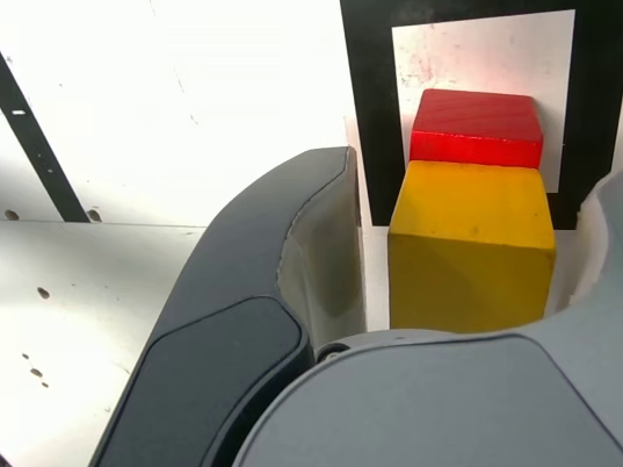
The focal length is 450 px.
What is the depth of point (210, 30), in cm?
18.3
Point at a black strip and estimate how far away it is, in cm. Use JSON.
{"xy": [58, 195], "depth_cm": 25.7}
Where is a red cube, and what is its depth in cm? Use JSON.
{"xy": [465, 128], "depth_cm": 14.3}
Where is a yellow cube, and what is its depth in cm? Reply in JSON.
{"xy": [471, 239], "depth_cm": 11.2}
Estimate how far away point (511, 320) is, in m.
0.119
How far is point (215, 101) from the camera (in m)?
0.200
